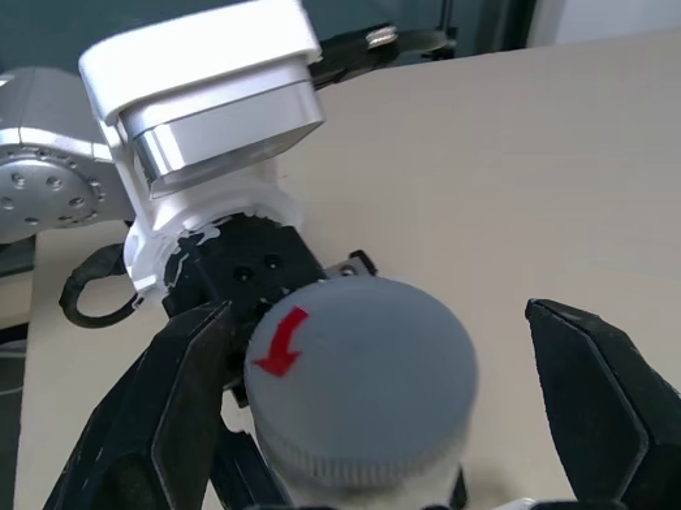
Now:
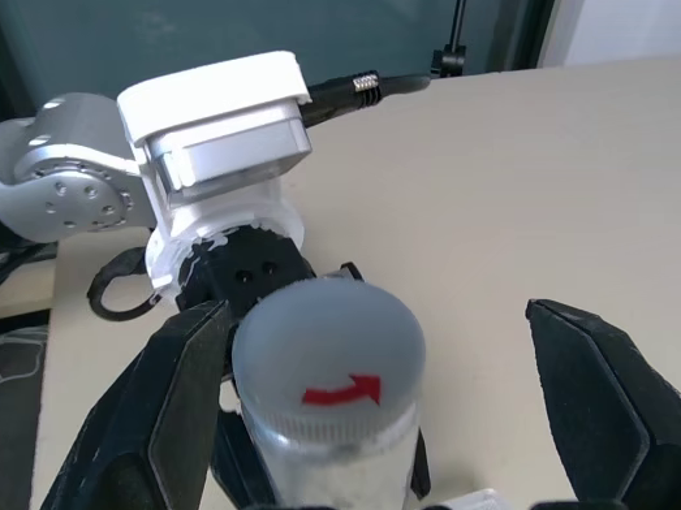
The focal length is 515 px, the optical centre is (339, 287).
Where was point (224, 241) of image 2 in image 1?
[216, 233]
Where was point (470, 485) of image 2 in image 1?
[501, 493]
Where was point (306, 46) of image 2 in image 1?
hidden
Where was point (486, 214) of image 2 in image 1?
[493, 196]
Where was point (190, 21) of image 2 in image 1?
[168, 14]
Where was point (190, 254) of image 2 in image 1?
[177, 250]
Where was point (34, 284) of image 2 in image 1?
[19, 295]
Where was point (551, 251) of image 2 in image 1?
[566, 232]
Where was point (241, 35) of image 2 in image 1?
hidden
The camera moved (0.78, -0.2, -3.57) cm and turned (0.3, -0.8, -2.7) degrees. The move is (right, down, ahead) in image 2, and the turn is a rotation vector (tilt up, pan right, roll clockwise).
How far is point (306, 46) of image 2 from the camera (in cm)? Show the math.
In image 1: hidden, so can't triangulate
Depth by eye ≈ 126.2 cm
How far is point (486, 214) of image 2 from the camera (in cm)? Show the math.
In image 1: (493, 196)
Lens distortion: small
With the camera's turn undone = (493, 196) rotated by (-0.3, 0.8, 2.7) degrees = (505, 206)
Shift in x = 505 − 486 = 19 px
Pixels from centre = 505 − 339 = 166 px
Depth = (focal length × move right − pixels from centre × move ahead) / shift = (515 × 0.78 − 166 × (-3.57)) / 19 = (401.7 − (-592.62)) / 19 = 994.32 / 19 = 52.3 cm
